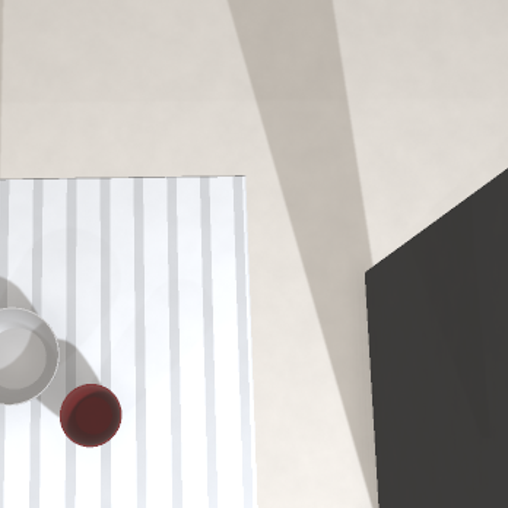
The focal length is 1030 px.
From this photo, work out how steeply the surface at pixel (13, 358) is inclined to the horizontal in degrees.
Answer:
about 0 degrees
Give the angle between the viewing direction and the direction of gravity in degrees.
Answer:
about 11 degrees
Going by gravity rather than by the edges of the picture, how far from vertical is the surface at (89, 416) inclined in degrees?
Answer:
about 90 degrees
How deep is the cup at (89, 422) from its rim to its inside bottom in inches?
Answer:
about 2 inches
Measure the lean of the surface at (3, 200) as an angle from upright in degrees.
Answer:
about 90 degrees
